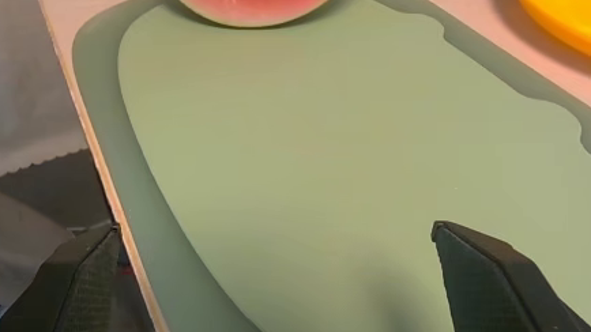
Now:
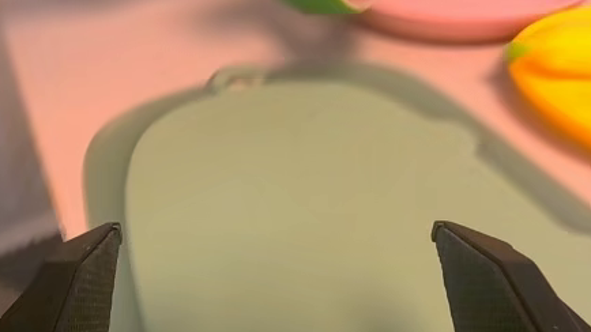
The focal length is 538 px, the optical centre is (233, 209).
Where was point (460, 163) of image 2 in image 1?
[454, 73]
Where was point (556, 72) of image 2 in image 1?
out of view
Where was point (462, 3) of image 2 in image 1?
out of view
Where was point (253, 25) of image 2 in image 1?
out of view
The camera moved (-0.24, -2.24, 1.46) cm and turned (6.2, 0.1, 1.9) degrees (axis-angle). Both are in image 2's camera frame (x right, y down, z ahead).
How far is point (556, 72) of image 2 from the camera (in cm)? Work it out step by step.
Match in image 1: out of view, so can't triangulate
Depth ≈ 32.1 cm
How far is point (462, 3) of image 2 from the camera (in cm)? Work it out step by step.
Match in image 1: out of view, so can't triangulate
Depth ≈ 41.8 cm
